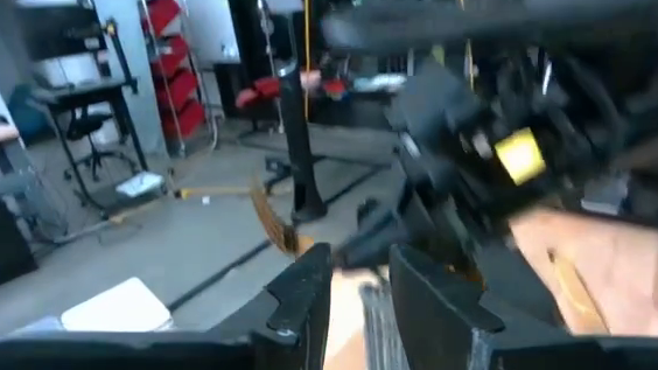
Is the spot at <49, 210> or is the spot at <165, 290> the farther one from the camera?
the spot at <49, 210>
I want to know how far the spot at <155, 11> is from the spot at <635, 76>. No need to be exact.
14 feet
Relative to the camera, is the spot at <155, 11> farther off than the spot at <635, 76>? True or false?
true
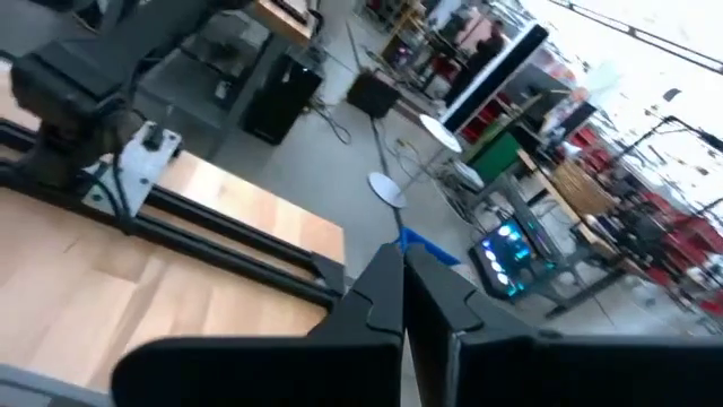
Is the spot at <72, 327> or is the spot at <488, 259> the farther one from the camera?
the spot at <488, 259>
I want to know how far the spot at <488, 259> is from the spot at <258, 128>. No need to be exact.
8 feet
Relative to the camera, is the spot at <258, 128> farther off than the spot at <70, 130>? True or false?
true
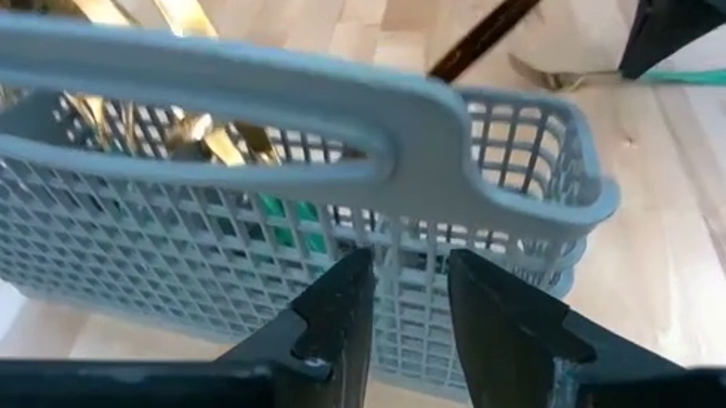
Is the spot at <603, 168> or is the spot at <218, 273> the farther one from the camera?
the spot at <603, 168>
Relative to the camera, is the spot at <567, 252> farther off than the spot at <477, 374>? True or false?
true
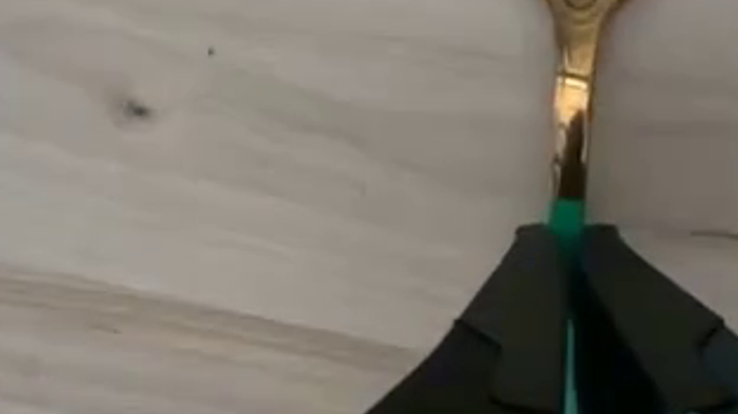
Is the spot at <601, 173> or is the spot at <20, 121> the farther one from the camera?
the spot at <20, 121>
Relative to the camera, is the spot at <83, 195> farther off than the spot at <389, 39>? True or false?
true
